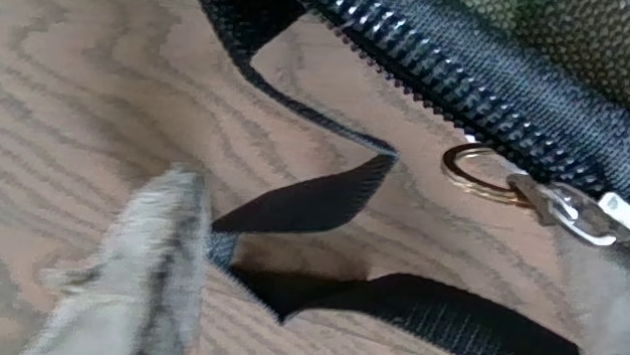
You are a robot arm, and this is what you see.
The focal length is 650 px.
The camera sees the spot at x=260, y=225 at a depth of 0.28 m.
The distance between the lens and the spot at x=381, y=258 is 0.27 m.
The distance from the camera to the spot at x=244, y=131 exceeds that to the spot at x=515, y=284 by 0.04 m.
Measured from the camera, the spot at x=289, y=263 is 0.29 m away.
From the viewpoint of this photo, the spot at x=494, y=225 is 0.25 m away.
